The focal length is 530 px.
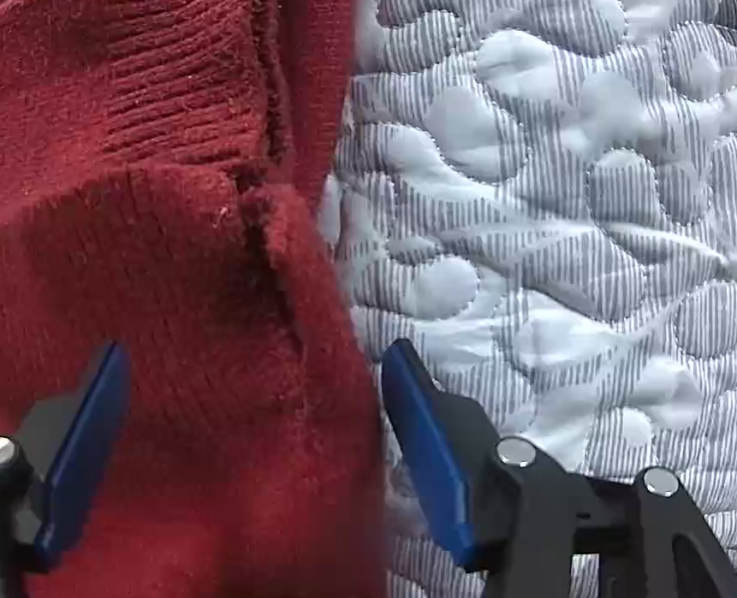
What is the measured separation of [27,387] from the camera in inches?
6.01

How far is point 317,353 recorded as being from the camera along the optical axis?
118mm

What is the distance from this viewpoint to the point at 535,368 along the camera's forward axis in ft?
0.420

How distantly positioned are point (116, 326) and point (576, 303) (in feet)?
0.391

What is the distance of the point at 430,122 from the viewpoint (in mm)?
130

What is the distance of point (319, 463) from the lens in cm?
12.1

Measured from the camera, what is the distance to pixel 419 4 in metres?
0.126

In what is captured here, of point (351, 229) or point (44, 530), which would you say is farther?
point (351, 229)

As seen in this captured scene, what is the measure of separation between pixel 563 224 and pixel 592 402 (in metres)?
0.045

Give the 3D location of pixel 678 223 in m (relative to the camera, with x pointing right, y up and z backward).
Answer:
(0.080, 0.015, -0.117)

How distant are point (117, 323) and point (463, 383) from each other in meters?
0.092

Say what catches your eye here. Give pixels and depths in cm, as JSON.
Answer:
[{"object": "bedspread", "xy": [640, 90], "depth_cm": 11.0}]

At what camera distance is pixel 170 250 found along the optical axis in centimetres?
11.9

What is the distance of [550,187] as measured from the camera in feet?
0.399

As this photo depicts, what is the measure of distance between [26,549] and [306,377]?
7.3 cm

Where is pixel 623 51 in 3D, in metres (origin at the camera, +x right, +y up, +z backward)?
(0.066, 0.057, -0.109)

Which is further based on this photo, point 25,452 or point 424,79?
point 424,79
